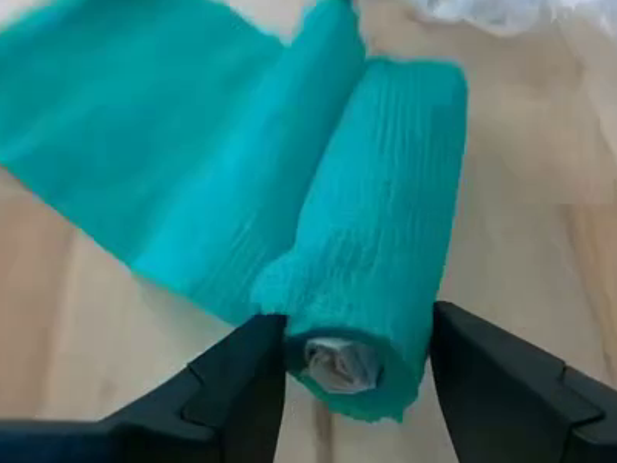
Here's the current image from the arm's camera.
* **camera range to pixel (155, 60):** 7.2 inches.
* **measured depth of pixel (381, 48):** 7.8 inches.
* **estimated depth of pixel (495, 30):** 8.2 inches.
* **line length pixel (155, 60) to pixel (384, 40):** 3.5 inches.
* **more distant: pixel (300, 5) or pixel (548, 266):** Pixel (300, 5).
